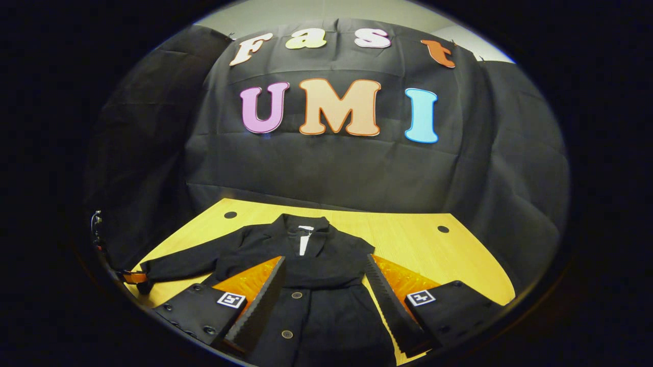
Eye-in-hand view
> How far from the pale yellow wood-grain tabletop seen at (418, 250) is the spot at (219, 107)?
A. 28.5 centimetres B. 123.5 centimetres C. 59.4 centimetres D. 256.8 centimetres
B.
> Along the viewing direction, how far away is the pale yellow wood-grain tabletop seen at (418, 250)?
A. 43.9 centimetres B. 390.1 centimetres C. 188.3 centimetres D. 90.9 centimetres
A.
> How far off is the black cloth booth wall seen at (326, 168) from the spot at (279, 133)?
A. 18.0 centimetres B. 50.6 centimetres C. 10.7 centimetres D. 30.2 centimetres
D.
